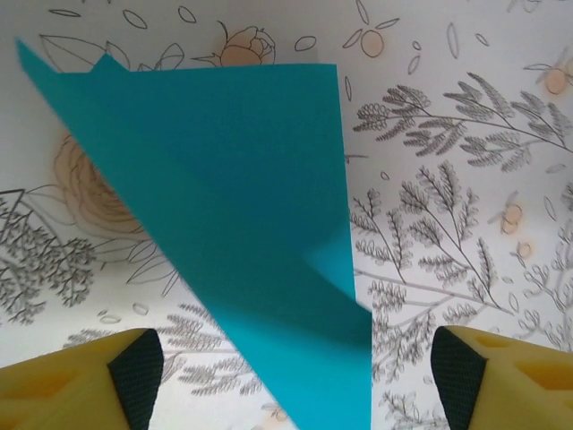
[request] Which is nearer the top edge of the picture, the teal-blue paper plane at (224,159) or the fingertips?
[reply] the teal-blue paper plane at (224,159)
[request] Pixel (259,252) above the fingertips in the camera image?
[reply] yes
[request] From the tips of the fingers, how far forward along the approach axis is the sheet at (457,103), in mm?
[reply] ~77 mm
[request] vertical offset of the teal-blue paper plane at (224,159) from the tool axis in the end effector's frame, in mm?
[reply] up 38 mm
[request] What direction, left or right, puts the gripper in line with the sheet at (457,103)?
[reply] right
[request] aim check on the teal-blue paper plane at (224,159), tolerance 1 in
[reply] no
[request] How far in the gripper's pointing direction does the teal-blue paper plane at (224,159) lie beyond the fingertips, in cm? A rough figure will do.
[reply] ~4 cm
